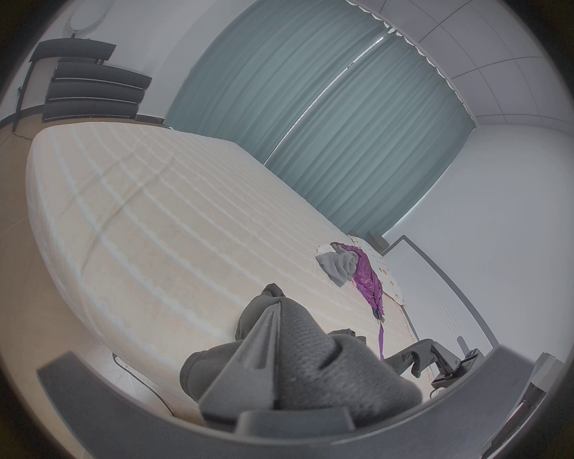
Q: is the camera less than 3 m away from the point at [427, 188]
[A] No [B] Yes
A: [B] Yes
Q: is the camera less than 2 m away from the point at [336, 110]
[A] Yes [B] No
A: [A] Yes
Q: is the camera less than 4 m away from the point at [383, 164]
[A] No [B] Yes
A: [B] Yes
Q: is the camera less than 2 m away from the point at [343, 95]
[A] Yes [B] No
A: [A] Yes
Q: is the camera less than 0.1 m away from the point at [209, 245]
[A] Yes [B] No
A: [B] No
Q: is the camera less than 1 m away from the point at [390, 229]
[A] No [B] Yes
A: [A] No
